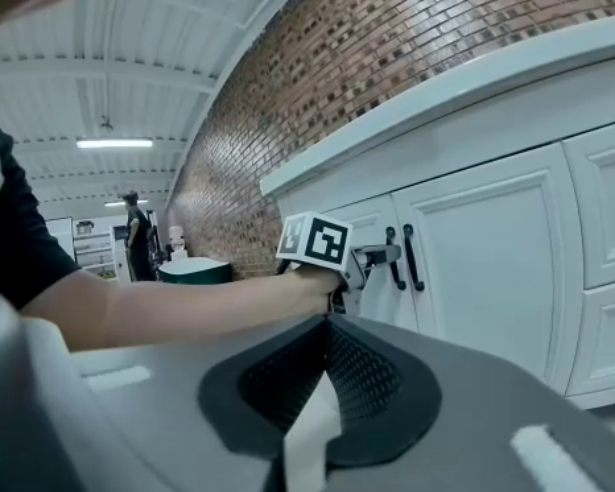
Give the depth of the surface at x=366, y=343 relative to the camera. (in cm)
8

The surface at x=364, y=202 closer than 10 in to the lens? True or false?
false

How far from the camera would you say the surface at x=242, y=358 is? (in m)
0.07

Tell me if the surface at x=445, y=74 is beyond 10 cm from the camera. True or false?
true

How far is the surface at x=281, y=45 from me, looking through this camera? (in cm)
99

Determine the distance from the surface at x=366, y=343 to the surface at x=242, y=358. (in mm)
51

